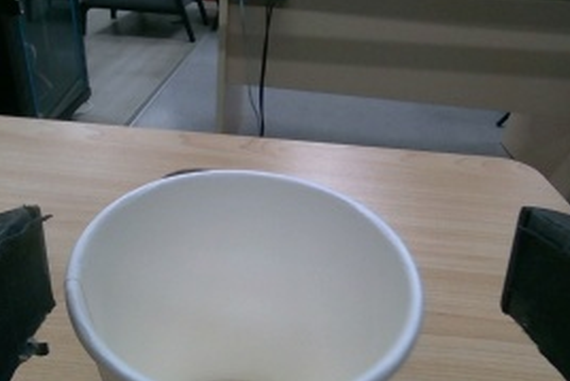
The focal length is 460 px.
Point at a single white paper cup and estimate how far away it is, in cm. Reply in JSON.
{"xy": [245, 269], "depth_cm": 14.9}
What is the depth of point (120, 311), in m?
0.12
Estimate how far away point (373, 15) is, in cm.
129.8
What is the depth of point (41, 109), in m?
1.59
